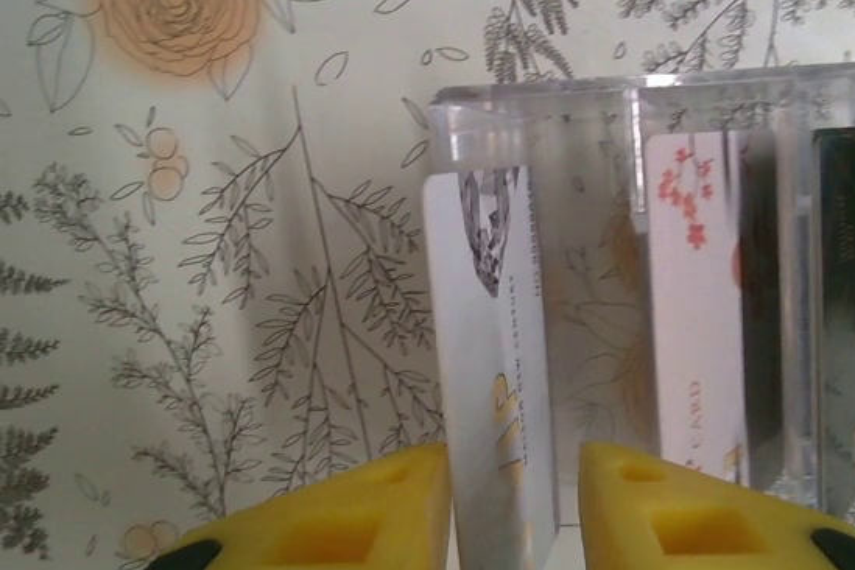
State whether the dark card at [847, 277] appears left or right of the gripper. Tell me briefly.
Answer:
Confirmed: right.
pointing at the white card at [483, 341]: required horizontal and vertical move
Tell me briefly.
Answer:
Approximately 0.2 inches to the left and 0.8 inches up.
